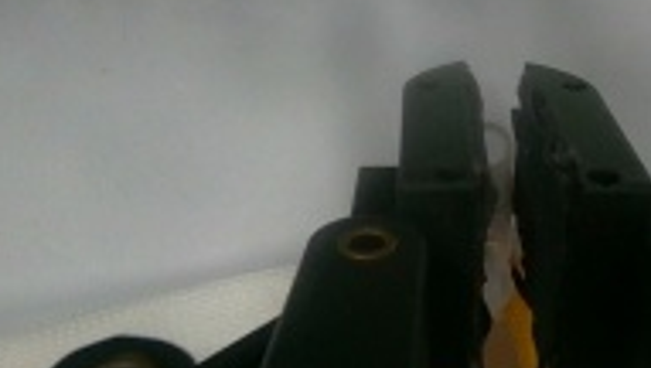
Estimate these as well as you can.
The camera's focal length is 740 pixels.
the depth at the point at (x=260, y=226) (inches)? 5.0 inches
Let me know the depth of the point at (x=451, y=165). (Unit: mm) 75 millimetres
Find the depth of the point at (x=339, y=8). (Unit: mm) 130 millimetres
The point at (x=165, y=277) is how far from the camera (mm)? 126 millimetres
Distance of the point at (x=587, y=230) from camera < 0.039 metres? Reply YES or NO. NO
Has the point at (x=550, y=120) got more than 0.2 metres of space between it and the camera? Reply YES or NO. NO
